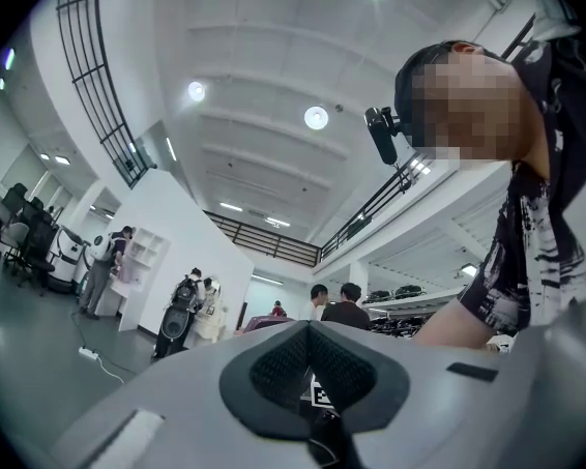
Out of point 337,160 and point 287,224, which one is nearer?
point 337,160

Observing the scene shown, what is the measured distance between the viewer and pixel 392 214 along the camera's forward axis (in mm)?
1938

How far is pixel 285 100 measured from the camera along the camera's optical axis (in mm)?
3959

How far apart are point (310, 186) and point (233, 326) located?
5792 millimetres

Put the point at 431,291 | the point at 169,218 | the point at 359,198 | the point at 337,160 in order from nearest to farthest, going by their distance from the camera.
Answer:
the point at 169,218
the point at 431,291
the point at 337,160
the point at 359,198

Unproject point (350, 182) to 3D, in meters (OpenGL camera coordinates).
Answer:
(2.066, 1.911, -5.367)

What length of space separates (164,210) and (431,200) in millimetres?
4943

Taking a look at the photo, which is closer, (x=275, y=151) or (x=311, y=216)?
(x=275, y=151)

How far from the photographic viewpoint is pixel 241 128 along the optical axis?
503.0 centimetres

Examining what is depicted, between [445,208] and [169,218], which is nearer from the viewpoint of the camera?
[445,208]

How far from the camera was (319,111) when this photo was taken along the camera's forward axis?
2.941m

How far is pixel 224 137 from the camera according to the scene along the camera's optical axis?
17.774ft

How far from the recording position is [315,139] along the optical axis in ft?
15.883

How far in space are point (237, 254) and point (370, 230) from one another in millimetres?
2646

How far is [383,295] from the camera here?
2.073 meters

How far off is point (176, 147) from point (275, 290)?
644.5 cm

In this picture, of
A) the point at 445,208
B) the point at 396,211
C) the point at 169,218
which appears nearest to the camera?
the point at 445,208

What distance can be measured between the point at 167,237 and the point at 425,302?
465.3 cm

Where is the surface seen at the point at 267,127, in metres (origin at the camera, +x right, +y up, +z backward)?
(-0.905, 3.658, -4.839)

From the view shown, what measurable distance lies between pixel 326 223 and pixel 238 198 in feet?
15.687

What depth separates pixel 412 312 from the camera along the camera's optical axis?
183.1cm

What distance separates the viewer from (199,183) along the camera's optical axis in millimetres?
6964

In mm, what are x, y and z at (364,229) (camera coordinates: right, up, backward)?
(1256, 101, -2581)
